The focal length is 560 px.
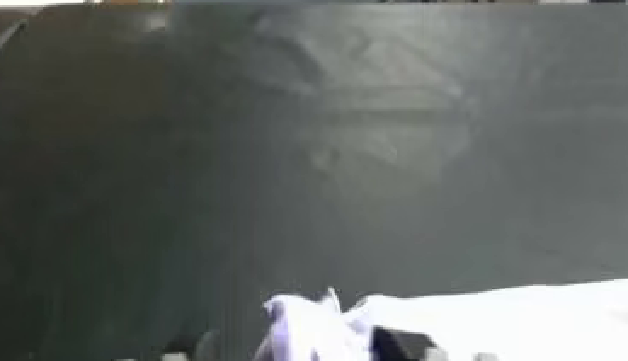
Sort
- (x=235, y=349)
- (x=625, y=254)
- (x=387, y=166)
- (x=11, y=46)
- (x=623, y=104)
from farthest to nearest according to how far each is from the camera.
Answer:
(x=11, y=46)
(x=623, y=104)
(x=387, y=166)
(x=625, y=254)
(x=235, y=349)

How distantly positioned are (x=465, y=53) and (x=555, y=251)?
0.714ft

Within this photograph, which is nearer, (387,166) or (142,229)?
(142,229)

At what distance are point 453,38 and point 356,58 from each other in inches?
3.62

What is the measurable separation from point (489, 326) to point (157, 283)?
0.507 feet

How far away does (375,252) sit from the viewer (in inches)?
11.18

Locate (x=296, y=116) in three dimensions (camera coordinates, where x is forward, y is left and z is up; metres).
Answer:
(0.382, 0.012, 0.043)

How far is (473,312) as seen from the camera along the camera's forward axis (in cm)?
24.8

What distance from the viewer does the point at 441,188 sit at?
32.6cm

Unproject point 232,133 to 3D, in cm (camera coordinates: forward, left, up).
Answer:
(36.3, 5.4, 3.0)

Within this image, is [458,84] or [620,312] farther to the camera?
[458,84]

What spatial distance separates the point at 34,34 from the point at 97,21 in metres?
0.055

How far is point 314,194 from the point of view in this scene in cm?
31.8

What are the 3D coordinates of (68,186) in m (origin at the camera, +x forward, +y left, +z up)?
(0.316, 0.143, -0.003)

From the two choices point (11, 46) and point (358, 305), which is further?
point (11, 46)

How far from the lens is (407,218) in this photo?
0.305 meters

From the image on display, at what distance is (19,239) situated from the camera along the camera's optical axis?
0.924 ft

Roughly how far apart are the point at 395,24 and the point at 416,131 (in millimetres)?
166

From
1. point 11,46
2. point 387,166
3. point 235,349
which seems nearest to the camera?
point 235,349

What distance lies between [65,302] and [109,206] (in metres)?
0.068

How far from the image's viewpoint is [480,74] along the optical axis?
435 mm

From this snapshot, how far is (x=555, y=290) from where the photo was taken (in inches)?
10.06

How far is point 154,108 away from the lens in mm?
385
